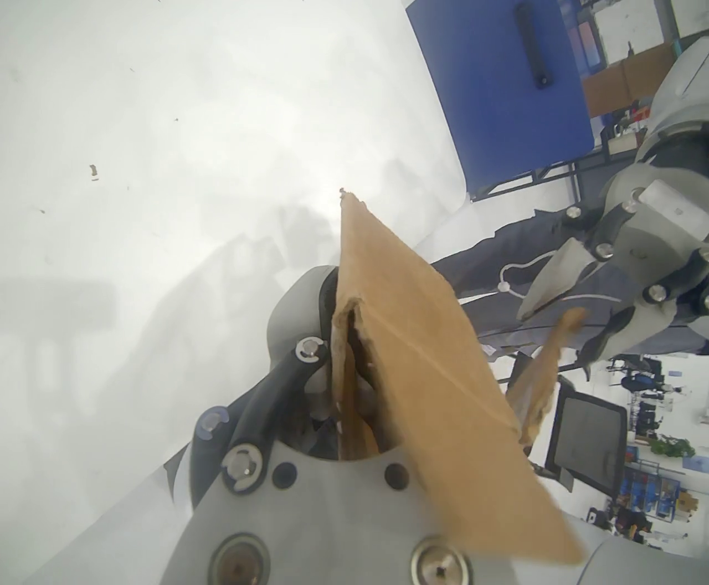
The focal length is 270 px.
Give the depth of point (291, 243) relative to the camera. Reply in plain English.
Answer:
The distance between the camera and point (291, 243) comes out to 27 centimetres.
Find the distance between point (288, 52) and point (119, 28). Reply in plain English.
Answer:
The 3D distance between point (288, 52) and point (119, 28) comes to 16 centimetres.
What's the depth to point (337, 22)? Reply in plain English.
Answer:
Relative to the camera, point (337, 22) sits at a depth of 33 centimetres.
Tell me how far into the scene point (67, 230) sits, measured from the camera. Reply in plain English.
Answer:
The distance between the camera and point (67, 230) comes out to 17 centimetres.
